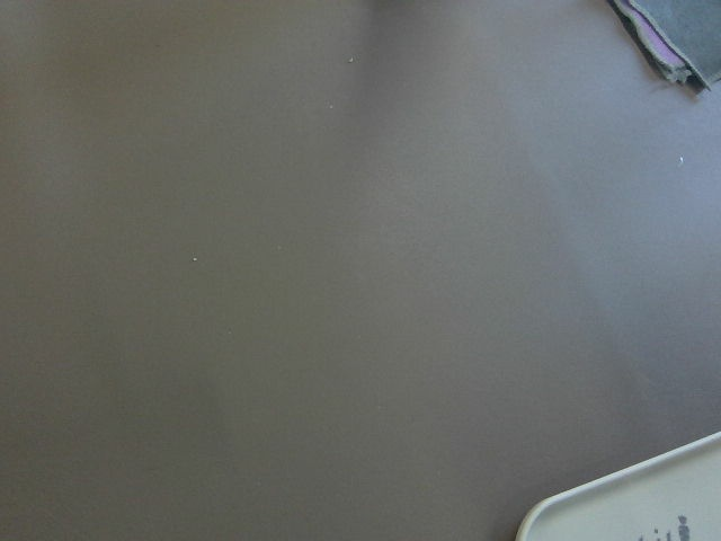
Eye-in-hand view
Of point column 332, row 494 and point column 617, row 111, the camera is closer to point column 332, row 494.
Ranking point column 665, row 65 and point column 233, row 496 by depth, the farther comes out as point column 665, row 65.
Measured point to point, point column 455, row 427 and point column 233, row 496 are 12.7 centimeters apart.
